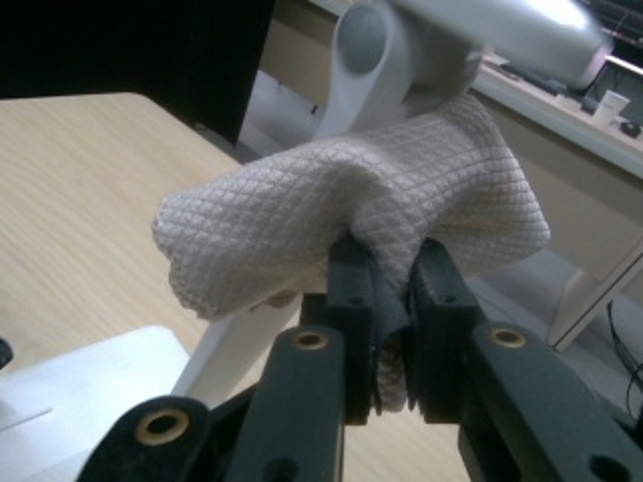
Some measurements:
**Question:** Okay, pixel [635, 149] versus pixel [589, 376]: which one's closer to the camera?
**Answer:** pixel [635, 149]

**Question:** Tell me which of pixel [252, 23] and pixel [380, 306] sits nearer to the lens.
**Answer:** pixel [380, 306]

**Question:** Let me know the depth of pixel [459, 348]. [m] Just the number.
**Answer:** 0.07

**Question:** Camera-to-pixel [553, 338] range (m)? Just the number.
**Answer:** 1.64

